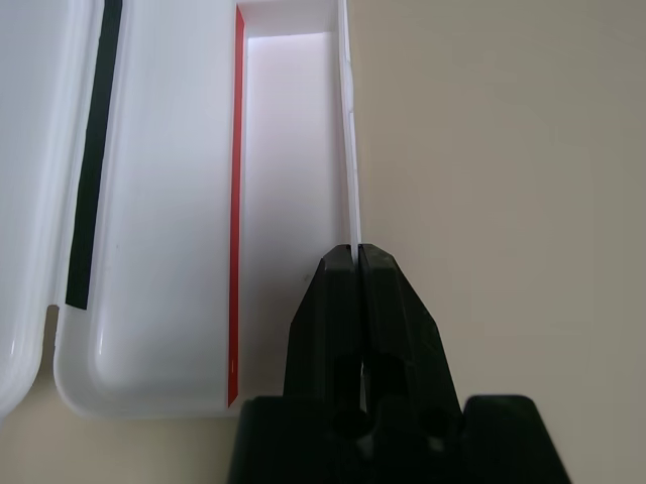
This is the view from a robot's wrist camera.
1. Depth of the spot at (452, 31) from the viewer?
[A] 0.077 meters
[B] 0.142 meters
B
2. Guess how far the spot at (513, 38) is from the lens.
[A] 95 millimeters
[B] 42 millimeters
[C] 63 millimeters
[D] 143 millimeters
D
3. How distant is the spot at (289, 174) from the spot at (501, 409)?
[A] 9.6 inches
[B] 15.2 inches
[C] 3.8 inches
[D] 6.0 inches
C
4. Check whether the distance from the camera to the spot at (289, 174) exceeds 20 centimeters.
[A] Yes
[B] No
B
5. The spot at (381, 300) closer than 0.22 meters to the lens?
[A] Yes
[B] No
A
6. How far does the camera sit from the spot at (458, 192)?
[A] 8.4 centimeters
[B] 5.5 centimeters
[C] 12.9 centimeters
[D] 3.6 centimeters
C
